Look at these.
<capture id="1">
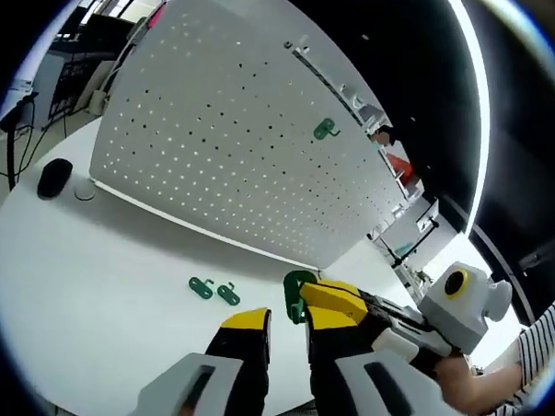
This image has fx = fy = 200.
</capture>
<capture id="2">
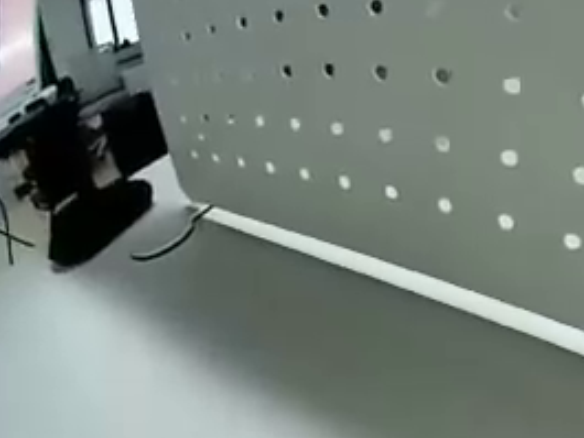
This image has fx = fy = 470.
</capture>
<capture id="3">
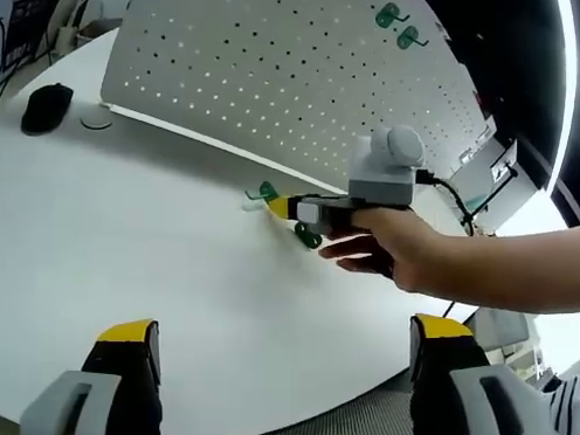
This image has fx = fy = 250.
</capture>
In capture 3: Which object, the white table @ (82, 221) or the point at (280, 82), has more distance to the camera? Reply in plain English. The more distant is the point at (280, 82).
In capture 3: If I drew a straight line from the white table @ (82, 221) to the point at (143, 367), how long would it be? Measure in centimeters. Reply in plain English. I'd say 18.3 cm.
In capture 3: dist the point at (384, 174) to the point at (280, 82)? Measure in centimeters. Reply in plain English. Looks like 19.9 cm.
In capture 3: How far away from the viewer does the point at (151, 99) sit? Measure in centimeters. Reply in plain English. It's roughly 27.3 cm from the lens.
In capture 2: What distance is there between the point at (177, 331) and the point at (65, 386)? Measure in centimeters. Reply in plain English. About 7.3 cm apart.
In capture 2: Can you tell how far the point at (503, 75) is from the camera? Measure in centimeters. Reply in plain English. It's 13.2 cm away.
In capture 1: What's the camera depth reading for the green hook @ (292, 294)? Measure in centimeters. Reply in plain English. The green hook @ (292, 294) sits about 12.9 cm away.
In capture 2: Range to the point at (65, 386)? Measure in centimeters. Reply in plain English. 22.1 cm, roughly.
